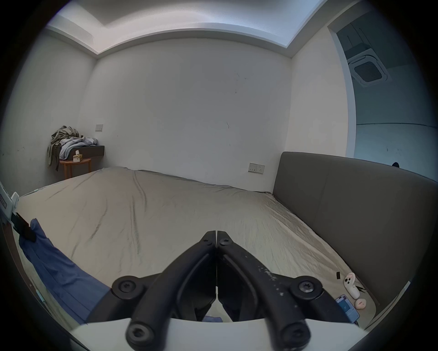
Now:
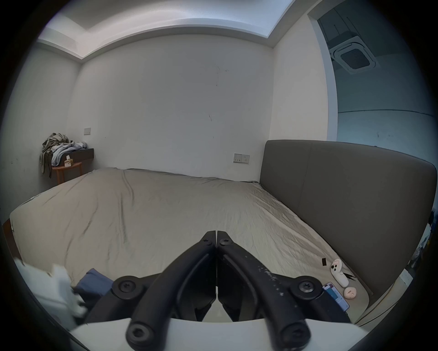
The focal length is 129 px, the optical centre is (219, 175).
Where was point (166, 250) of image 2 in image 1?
hidden
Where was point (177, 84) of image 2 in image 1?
[195, 88]
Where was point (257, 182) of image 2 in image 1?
[270, 192]
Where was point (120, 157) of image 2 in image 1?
[131, 158]
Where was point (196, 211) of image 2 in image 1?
[214, 222]
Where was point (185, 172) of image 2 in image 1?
[198, 178]
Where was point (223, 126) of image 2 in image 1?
[240, 134]
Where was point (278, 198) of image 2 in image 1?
[292, 210]
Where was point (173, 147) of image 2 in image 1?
[187, 152]
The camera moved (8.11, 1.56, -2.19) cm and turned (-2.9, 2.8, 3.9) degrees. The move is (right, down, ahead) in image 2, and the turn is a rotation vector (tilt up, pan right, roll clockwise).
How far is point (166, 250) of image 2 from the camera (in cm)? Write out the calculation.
In image 1: hidden, so can't triangulate
Depth by eye ≈ 40.2 cm
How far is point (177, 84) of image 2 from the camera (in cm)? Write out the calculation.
In image 1: (195, 88)
Lens distortion: too large to triangulate
Depth by eye ≈ 115.7 cm
